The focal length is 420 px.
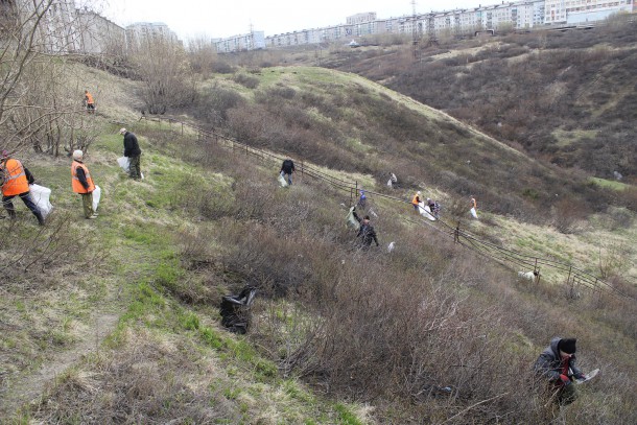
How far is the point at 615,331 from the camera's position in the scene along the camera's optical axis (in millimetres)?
12742

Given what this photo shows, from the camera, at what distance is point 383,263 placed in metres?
11.0

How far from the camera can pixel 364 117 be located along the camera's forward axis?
117 feet

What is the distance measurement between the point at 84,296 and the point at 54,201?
4.25m

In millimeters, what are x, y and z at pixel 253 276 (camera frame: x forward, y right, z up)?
(8102, -1254, -1224)

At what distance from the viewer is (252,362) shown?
5.86m

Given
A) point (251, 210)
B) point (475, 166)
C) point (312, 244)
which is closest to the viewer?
point (312, 244)

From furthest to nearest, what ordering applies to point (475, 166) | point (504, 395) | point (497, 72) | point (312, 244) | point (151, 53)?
point (497, 72)
point (475, 166)
point (151, 53)
point (312, 244)
point (504, 395)

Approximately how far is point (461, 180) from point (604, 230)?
911 centimetres

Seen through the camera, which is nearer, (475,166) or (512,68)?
(475,166)

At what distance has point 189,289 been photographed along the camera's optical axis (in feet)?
23.7

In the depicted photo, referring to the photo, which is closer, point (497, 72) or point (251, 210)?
point (251, 210)

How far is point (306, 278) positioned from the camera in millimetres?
8367

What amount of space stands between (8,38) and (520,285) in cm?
1556

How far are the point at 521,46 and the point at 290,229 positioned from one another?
68.6 metres

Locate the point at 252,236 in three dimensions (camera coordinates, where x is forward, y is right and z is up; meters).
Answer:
(9.23, -1.45, -0.53)

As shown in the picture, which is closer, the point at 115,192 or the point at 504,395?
the point at 504,395

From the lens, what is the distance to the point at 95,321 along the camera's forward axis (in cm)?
583

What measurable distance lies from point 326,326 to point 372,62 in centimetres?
7743

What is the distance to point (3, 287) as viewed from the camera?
5887 mm

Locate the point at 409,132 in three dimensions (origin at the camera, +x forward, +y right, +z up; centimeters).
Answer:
(3575, 775, 682)

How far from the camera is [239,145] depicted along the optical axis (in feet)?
71.8

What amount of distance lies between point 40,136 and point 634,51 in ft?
215
